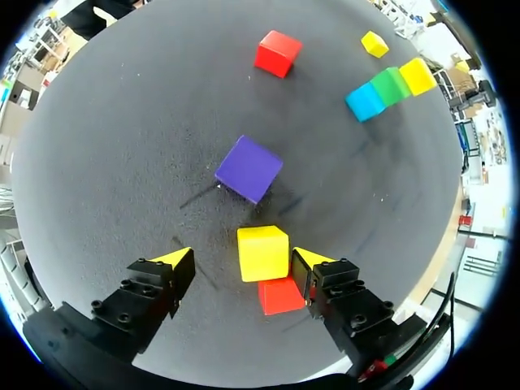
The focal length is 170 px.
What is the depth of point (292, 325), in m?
0.127
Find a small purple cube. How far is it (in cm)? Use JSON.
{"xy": [249, 166], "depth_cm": 9.6}
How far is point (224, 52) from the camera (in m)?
0.123
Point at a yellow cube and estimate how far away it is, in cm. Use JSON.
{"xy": [264, 244], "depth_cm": 9.5}
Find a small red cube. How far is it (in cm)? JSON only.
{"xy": [279, 294], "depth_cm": 9.7}
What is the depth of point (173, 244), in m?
0.118
